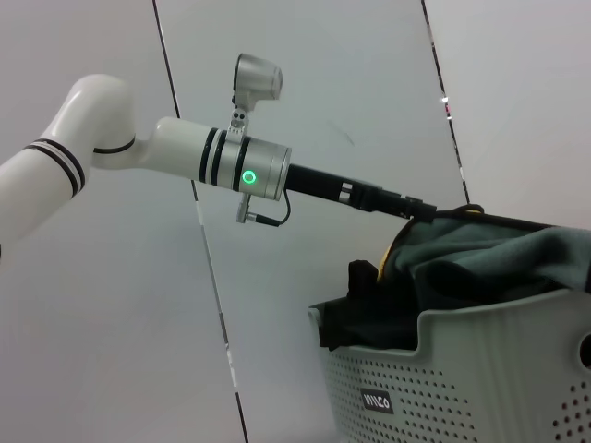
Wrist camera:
Tell me the distance between the camera and pixel (400, 341).
(a) 260 mm
(b) 494 mm
(c) 137 mm
b
Estimate how far from the lens pixel (90, 313) is.
(a) 2710 mm
(b) 1393 mm
(c) 716 mm
(d) 5275 mm
c
i need the depth for pixel (475, 395)
(a) 207 mm
(b) 426 mm
(c) 878 mm
b
Find the distance between pixel (455, 396) and the camera.
(a) 132 mm
(b) 241 mm
(c) 803 mm
(d) 440 mm
d
